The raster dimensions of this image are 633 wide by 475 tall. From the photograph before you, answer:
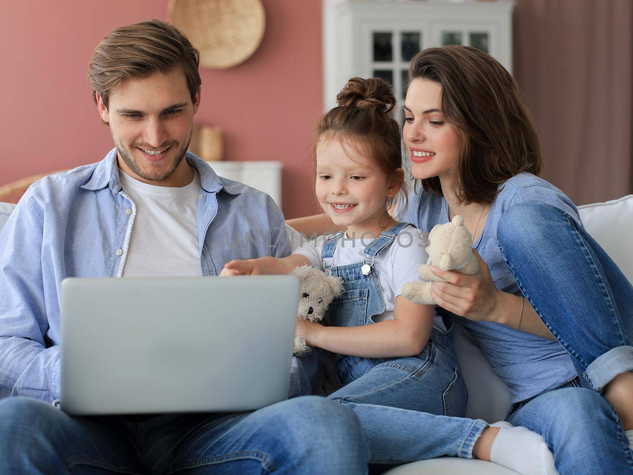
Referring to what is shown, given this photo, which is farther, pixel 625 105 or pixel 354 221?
pixel 625 105

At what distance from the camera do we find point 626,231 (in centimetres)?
172

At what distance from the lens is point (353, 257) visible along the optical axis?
1.51 meters

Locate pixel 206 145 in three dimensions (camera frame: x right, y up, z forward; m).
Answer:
(-0.70, 0.58, 4.30)

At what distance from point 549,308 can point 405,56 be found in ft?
10.8

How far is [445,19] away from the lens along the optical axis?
4.25m

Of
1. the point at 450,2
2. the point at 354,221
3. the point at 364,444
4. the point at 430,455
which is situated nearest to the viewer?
the point at 364,444

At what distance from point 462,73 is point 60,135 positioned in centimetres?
346

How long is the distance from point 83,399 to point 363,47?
3580 mm

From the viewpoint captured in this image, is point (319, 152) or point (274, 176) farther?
point (274, 176)

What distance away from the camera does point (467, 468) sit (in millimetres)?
1163

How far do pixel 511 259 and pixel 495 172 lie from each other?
31 centimetres

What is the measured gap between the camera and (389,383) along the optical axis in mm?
1319

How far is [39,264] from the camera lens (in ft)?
4.58

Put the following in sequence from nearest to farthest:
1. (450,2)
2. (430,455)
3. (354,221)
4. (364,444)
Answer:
1. (364,444)
2. (430,455)
3. (354,221)
4. (450,2)

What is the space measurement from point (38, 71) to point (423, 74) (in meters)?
3.46

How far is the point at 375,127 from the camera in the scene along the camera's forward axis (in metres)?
1.51

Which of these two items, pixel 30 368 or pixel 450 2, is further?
pixel 450 2

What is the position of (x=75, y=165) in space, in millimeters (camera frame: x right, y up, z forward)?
(-1546, 463, 4352)

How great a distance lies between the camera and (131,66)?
1467 millimetres

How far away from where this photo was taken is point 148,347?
933mm

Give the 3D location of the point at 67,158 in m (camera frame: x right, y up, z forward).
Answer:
(-1.59, 0.51, 4.34)

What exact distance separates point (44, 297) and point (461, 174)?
3.05 ft
